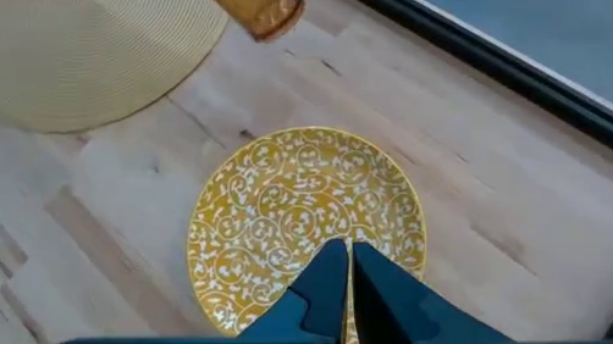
Looking at this photo, what's the depth of the spot at (406,250)?
It's about 343 mm away.
How far does the spot at (406,250) sit from the spot at (581,290)?
roughly 150 mm
If you stretched a string from the spot at (330,226) straight to the spot at (141,193), how long would it be?
Best guess: 203 mm.
Would the spot at (172,49) be farther from the viewpoint than the spot at (581,290)?
yes
